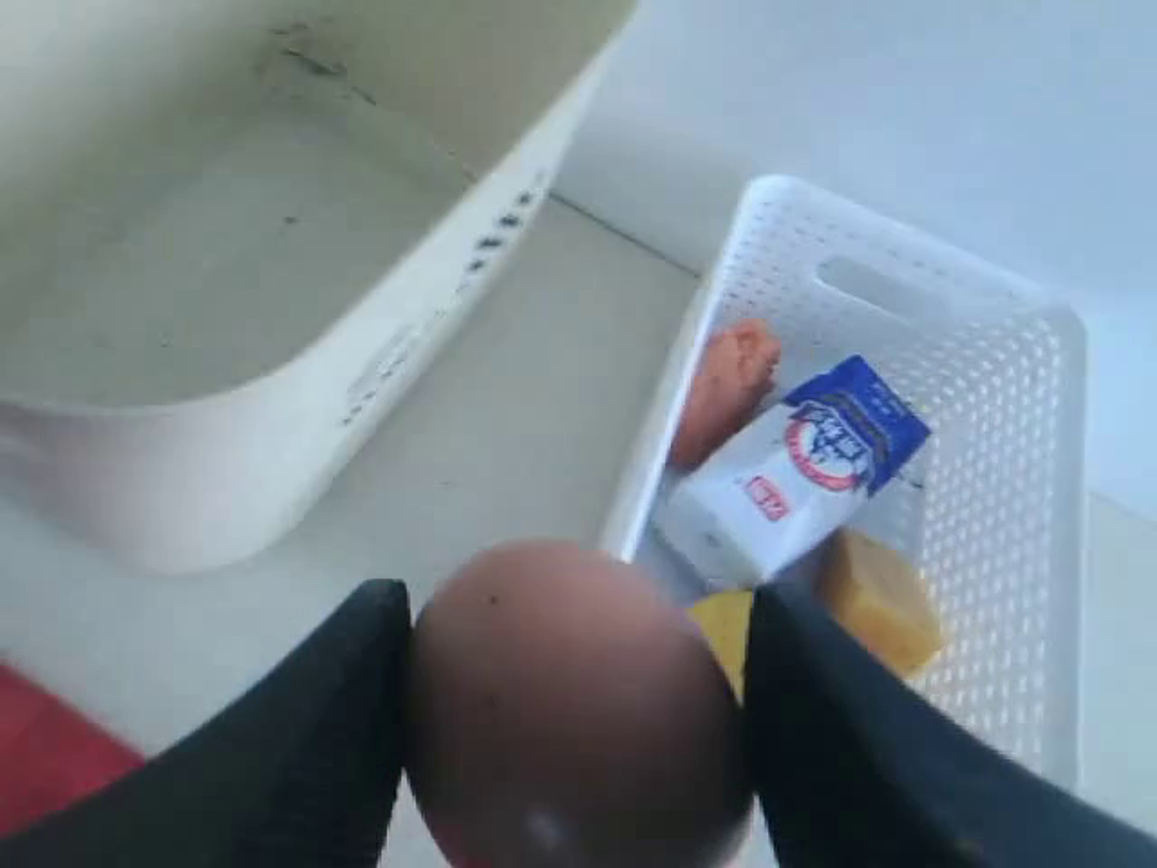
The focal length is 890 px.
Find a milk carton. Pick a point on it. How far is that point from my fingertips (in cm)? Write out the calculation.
Where the fingertips would meet: at (586, 649), depth ≈ 12.0 cm
Milk carton: at (798, 472), depth ≈ 32.7 cm
Forward = object depth − fingertip depth = 32.7 − 12.0 = 20.7 cm
Right of the fingertips ≈ 8.0 cm
Down from the fingertips ≈ -0.7 cm
Distance = √(forward² + right² + down²) = √(20.7² + 8.0² + (-0.7)²) = 22.2 cm
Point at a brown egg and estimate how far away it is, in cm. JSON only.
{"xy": [573, 724], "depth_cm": 9.2}
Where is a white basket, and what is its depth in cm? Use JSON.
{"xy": [1013, 541], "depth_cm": 32.1}
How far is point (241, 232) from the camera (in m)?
0.37
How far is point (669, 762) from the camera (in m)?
0.09
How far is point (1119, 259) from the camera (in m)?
0.33
